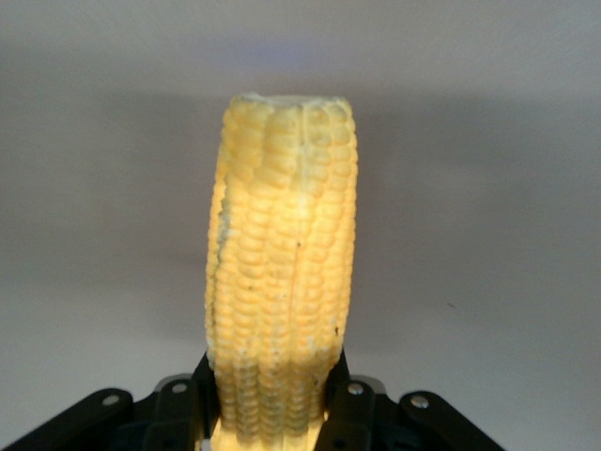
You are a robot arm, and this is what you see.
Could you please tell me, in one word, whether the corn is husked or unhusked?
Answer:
Husked
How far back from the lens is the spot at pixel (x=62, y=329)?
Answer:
24.7 cm.
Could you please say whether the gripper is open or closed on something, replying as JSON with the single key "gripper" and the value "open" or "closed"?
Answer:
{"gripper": "closed"}
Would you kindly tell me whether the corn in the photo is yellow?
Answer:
Yes, it is yellow.
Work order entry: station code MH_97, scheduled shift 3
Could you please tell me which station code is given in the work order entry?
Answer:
The station code is MH_97.
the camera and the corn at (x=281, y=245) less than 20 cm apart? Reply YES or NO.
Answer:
YES.
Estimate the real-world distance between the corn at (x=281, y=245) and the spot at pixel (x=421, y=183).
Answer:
12.4 cm.
